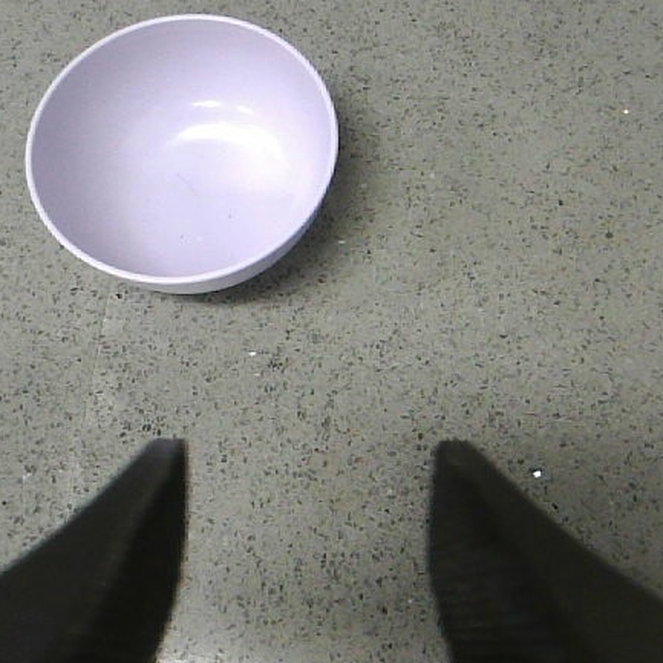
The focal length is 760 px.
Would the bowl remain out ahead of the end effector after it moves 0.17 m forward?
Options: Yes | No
Yes
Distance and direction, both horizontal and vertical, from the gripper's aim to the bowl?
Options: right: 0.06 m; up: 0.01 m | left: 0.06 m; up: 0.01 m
left: 0.06 m; up: 0.01 m
